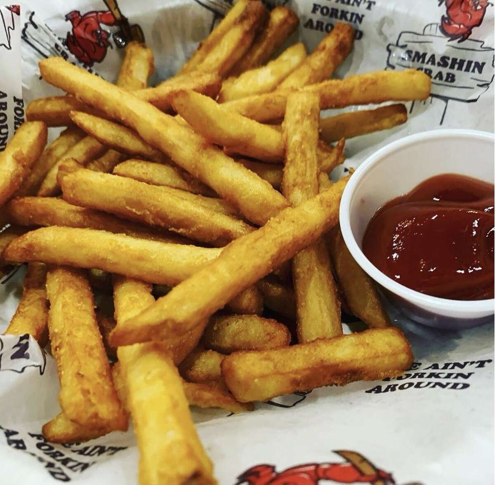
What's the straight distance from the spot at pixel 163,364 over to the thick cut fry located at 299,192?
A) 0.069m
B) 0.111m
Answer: A
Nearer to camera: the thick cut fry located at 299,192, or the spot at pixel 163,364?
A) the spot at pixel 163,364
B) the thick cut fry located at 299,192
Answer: A
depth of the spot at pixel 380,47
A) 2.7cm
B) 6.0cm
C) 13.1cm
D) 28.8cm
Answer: D
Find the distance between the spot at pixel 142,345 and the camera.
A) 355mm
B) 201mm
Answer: B
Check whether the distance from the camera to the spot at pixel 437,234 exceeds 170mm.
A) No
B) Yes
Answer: B
